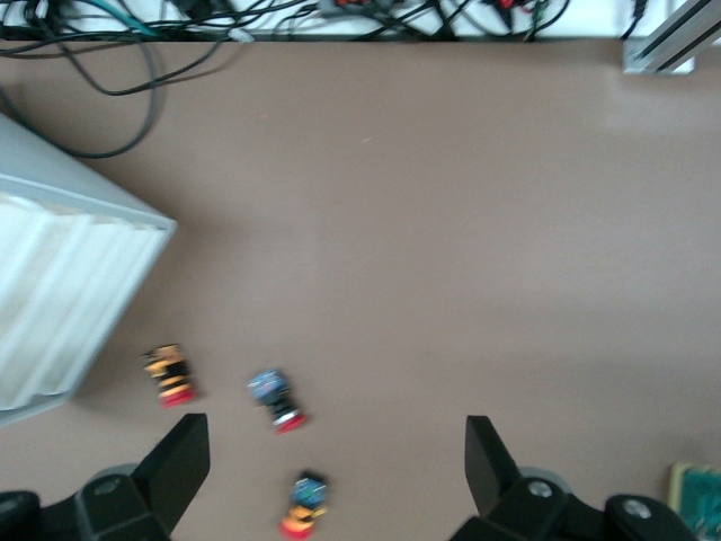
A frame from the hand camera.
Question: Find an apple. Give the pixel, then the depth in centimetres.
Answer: no apple visible

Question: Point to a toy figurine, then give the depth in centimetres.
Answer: 273,397, 54 centimeters

